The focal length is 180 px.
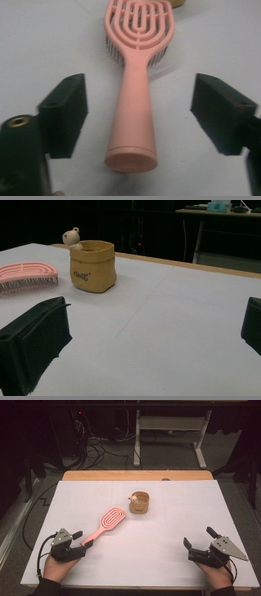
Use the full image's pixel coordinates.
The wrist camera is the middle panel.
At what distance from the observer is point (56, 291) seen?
329mm

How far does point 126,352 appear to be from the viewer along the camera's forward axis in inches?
7.99

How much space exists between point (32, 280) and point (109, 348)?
0.735 feet

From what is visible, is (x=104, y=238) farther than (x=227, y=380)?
Yes

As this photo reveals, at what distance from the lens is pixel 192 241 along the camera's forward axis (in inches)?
62.99

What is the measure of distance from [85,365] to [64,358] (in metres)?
0.027

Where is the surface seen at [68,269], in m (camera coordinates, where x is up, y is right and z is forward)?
(0.066, -0.146, 0.424)

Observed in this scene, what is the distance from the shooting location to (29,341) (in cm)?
6.2

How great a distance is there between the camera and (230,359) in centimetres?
18.9

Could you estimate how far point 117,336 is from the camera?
225 mm

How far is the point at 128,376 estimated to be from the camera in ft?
0.575

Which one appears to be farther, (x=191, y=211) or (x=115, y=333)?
(x=191, y=211)

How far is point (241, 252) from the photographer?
1.489 m

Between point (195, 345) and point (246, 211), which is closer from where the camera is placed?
point (195, 345)

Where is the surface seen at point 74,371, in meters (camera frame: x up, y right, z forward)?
(-0.074, -0.057, 0.183)

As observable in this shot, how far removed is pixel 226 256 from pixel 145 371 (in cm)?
167.9

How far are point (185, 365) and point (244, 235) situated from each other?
5.420 ft
